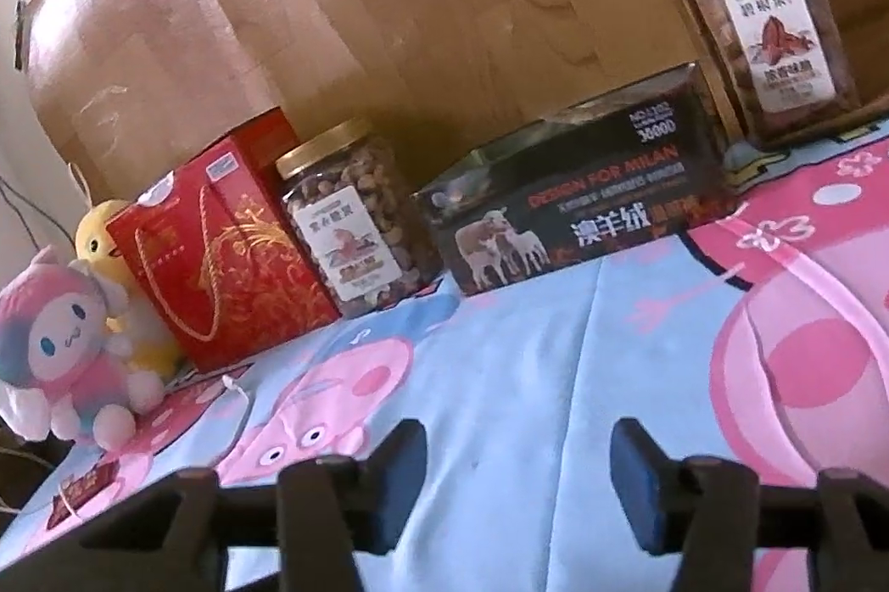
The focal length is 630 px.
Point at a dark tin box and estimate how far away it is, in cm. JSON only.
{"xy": [623, 169], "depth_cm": 36.9}
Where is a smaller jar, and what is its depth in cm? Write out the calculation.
Position in the image: (345, 196)
Endpoints: (303, 243), (409, 193)
Span in pixels = √((409 - 303)² + (243 - 193)²) = 117 px
Actual span ≈ 10.0 cm
Distance from the camera = focal length × actual span / span in pixels = 630 × 10.0 / 117 = 53.8 cm
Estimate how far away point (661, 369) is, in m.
0.259
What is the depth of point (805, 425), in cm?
19.1
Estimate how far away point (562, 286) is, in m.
0.384
